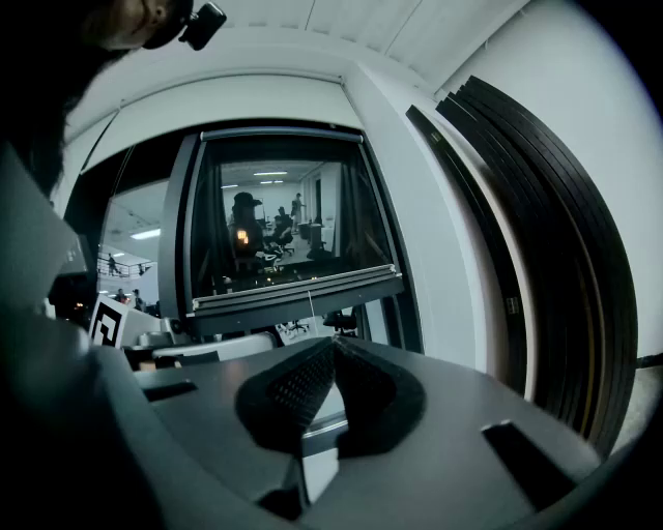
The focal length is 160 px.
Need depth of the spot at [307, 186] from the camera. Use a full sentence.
The spot at [307, 186] has a depth from the camera of 0.696 metres.
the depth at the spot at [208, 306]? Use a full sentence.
Relative to the camera, the spot at [208, 306] sits at a depth of 0.454 metres.
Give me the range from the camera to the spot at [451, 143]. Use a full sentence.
The distance between the lens and the spot at [451, 143] is 0.420 metres.
